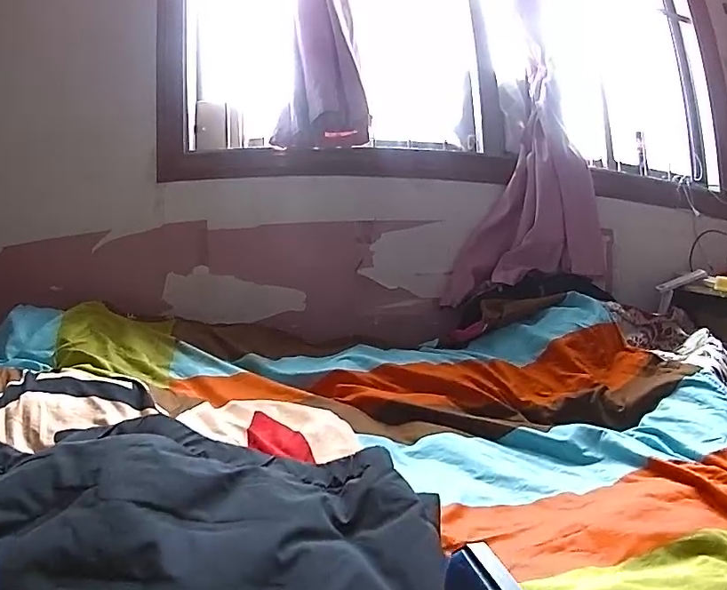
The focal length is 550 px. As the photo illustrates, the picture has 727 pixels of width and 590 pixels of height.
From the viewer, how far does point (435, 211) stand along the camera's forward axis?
4.625ft

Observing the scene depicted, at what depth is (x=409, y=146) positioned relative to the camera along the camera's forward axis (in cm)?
141.7

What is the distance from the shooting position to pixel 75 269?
136.1 cm

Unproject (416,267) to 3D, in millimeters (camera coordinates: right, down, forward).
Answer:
(138, -71, 1413)

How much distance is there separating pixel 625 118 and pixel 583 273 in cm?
60.2

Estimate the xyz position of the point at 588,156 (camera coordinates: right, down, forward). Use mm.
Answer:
(684, -422, 1496)

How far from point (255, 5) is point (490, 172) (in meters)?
0.775

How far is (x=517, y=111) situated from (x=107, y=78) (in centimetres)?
113.1

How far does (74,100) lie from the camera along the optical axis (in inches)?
52.34

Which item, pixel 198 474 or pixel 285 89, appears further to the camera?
pixel 285 89

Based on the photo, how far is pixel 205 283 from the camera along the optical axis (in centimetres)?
138.7

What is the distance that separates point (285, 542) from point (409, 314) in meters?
1.096

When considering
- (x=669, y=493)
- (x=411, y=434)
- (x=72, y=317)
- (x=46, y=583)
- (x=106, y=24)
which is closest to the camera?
(x=46, y=583)

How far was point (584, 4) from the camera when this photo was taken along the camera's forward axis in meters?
1.425

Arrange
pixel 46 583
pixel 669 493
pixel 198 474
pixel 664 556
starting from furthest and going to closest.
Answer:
pixel 669 493
pixel 664 556
pixel 198 474
pixel 46 583

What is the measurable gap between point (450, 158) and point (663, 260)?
68.9cm

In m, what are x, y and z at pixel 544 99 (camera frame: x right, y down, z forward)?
(0.530, -0.551, 1.413)

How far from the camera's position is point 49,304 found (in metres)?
1.360

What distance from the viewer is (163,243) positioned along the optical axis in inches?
54.06

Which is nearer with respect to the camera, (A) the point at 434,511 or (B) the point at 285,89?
(A) the point at 434,511

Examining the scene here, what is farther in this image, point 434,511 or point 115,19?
point 115,19

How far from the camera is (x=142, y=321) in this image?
124.9 cm

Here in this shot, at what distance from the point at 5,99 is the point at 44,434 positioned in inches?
47.65
